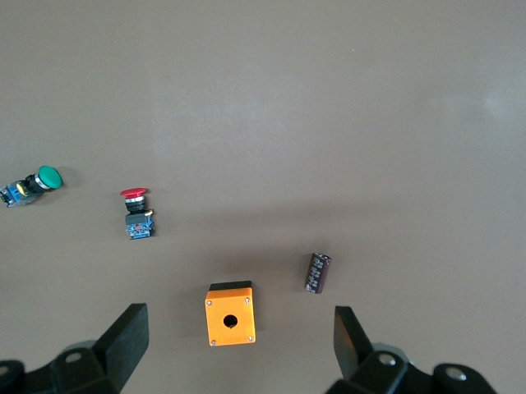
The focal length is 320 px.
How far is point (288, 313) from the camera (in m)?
0.558
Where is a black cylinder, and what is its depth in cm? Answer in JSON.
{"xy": [320, 272], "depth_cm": 52.2}
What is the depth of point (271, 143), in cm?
51.7
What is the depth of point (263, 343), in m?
0.564
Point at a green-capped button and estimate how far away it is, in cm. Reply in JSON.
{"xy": [29, 185], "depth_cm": 48.3}
